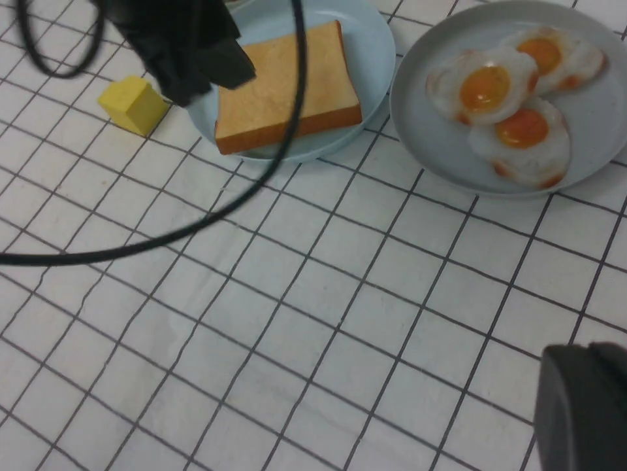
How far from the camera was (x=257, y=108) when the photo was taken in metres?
0.485

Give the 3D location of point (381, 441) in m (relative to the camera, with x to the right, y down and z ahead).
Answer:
(0.044, 0.132, 0.376)

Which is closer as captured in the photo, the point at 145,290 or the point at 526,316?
the point at 526,316

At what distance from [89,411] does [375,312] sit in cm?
21.7

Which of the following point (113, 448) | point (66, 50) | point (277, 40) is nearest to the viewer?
point (113, 448)

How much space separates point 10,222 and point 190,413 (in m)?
0.252

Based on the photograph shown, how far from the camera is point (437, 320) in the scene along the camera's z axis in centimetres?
40.4

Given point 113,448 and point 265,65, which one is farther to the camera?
point 265,65

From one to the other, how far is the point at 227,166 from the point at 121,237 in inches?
4.11

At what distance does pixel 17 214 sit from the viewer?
0.536 metres

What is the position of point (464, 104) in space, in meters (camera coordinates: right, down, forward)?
(0.120, -0.104, 0.468)

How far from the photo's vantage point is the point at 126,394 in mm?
433

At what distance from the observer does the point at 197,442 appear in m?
0.405

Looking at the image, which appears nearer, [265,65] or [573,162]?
[573,162]

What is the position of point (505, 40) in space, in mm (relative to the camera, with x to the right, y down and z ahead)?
(160, -162, 491)

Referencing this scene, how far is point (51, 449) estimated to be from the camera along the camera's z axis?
428 millimetres

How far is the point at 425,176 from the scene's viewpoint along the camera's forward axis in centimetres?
45.8

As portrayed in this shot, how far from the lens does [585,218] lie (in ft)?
1.353

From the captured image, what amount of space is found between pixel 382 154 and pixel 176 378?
0.232 metres

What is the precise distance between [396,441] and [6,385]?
29.7cm

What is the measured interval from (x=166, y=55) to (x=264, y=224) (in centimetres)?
16.8

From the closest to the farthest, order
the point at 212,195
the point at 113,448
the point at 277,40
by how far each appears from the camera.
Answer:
the point at 113,448, the point at 212,195, the point at 277,40

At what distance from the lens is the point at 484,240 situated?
422 millimetres
